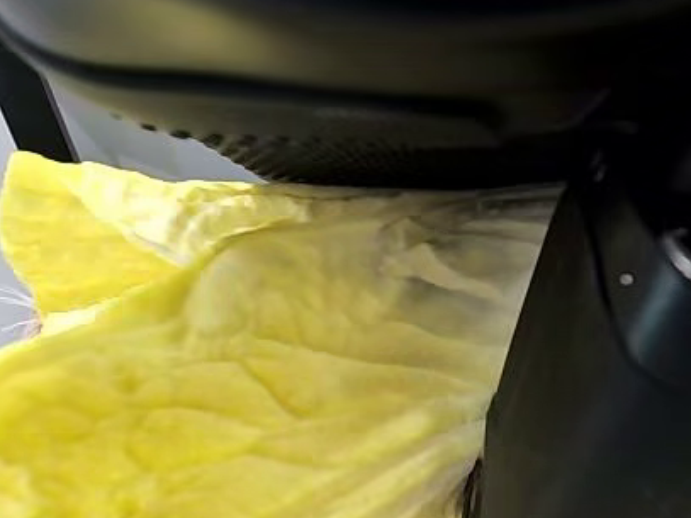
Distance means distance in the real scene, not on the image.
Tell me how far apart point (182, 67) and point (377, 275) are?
0.040m

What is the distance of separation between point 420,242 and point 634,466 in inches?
1.74

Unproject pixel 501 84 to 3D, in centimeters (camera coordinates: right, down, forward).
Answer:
(1.5, -1.6, 4.9)

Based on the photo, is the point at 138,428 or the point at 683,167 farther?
the point at 138,428

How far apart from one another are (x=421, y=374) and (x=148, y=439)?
51 mm

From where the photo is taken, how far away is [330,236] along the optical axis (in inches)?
3.31

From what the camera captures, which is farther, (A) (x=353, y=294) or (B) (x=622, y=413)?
(A) (x=353, y=294)

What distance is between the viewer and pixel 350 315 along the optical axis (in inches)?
3.27

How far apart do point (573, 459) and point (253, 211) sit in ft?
0.209

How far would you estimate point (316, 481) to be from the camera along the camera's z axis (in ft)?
0.283

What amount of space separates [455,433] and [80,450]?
0.068m

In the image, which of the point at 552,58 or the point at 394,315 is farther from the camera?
the point at 394,315

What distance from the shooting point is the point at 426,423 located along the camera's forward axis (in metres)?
0.082

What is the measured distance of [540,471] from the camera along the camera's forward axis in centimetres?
6.0

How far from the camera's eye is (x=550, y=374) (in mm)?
56

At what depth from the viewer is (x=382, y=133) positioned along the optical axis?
60mm

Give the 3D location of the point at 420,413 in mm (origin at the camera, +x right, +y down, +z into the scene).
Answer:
(12, 25, 82)

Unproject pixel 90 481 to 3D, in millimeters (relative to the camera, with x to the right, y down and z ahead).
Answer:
(-45, 40, 100)

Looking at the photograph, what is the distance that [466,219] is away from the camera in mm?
80

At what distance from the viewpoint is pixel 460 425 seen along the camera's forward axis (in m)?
0.081

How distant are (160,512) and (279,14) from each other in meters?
0.087
